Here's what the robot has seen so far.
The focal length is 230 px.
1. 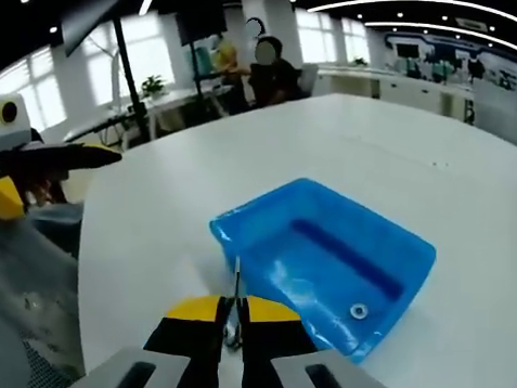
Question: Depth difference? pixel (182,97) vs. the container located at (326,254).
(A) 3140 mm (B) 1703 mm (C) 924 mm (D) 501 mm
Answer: B

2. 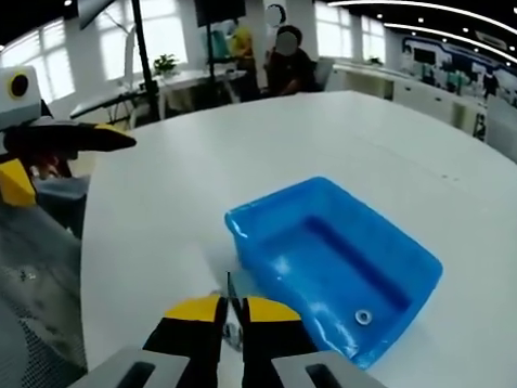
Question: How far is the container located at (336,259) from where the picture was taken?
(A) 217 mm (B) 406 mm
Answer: A

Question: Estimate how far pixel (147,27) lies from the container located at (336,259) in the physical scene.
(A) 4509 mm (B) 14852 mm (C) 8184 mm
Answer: A

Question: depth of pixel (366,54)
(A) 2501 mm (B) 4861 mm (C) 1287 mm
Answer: B

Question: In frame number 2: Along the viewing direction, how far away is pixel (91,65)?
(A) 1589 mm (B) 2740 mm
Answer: B

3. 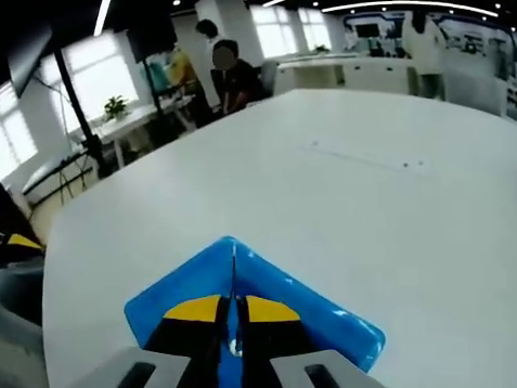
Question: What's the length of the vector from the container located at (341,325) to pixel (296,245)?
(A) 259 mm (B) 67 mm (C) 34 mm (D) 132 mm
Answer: D

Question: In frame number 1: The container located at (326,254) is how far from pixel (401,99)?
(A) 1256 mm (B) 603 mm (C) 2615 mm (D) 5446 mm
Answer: C

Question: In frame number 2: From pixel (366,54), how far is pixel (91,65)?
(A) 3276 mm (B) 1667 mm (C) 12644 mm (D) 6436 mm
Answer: D

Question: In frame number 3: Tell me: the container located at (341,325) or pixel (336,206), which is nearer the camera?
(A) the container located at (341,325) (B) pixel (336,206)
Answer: A

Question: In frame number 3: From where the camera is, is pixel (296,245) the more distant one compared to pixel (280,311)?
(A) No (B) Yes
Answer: B

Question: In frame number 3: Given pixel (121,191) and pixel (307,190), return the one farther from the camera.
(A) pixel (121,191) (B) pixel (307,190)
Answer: A

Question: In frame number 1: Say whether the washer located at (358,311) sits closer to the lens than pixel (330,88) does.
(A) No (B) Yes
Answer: B

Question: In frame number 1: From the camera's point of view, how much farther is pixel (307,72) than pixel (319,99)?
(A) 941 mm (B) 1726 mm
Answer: A

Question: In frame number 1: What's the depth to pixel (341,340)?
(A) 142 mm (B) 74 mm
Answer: A

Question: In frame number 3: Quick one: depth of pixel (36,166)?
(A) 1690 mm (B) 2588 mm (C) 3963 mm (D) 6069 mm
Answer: B

